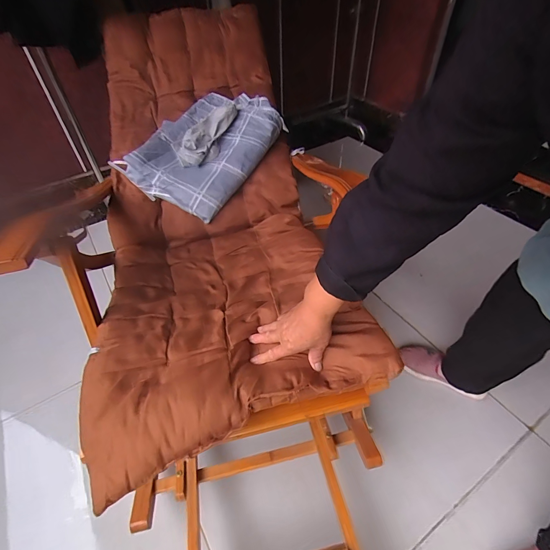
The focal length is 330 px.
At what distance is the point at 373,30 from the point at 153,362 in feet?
6.264

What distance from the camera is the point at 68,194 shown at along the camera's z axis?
152.8 centimetres

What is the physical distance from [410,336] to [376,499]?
42.3 cm

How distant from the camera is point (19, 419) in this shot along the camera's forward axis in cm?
83.1

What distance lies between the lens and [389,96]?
5.603 feet

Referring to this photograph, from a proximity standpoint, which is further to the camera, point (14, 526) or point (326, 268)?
point (14, 526)

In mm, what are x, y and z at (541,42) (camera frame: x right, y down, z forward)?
(154, -135, 189)

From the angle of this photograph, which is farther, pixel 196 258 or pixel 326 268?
pixel 196 258

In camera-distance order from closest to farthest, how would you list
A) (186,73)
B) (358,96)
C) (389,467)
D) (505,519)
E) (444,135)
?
(444,135), (505,519), (389,467), (186,73), (358,96)

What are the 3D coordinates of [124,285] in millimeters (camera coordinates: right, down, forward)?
(-326, 23, 703)

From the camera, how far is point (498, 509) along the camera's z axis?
69.9cm

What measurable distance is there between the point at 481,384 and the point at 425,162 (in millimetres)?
694

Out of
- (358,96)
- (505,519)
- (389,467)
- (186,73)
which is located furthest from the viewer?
(358,96)

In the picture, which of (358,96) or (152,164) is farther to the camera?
(358,96)

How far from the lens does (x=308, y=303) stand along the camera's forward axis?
46.5cm

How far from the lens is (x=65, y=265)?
22.34 inches

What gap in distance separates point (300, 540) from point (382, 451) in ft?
0.976

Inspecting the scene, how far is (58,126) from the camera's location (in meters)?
1.436

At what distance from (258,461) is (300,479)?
0.637 feet

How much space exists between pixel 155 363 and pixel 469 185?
0.498 m

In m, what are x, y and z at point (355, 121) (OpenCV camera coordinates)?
(0.440, -0.833, 1.766)

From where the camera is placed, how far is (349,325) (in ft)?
1.804

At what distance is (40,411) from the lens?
0.856m
